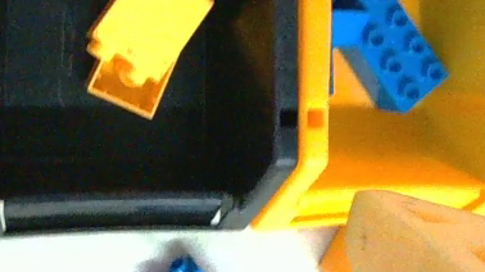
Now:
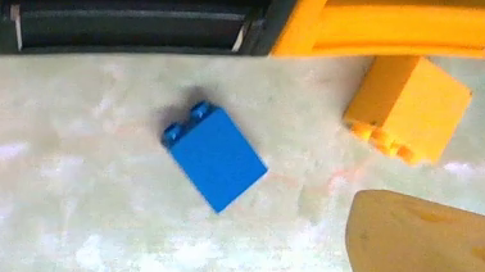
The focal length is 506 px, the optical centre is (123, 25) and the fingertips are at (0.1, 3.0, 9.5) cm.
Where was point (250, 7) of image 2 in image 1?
[228, 194]
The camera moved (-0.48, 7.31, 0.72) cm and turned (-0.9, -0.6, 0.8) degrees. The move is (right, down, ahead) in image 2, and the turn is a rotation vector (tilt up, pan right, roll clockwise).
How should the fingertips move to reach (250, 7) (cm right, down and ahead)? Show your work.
Match in image 1: (228, 194)
Lens distortion: small
Corrected for the turn = (228, 194) rotated by (0.9, 0.6, -0.8) degrees = (235, 184)
Disparity in y = 184 - 7 = 177 px
Pixels from centre = 184 - 25 = 159 px
Depth = (focal length * move down - pixels from centre * move ahead) / disparity = (506 * 7.31 - 159 * 0.72) / 177 = (3698.86 - 114.48) / 177 = 3584.38 / 177 = 20.3 cm
Right of the camera = (x - centre x) * depth / focal length = (250 - 123) * 20.3 / 506 = 5.1 cm
Down from the camera = (y - centre y) * depth / focal length = (7 - 25) * 20.3 / 506 = -0.7 cm
From the fingertips = (right, down, depth) - fingertips = (5.1, -0.7, 20.3) - (0.1, 3.0, 9.5) = (5.0, -3.7, 10.8) cm
Between the fingers? no
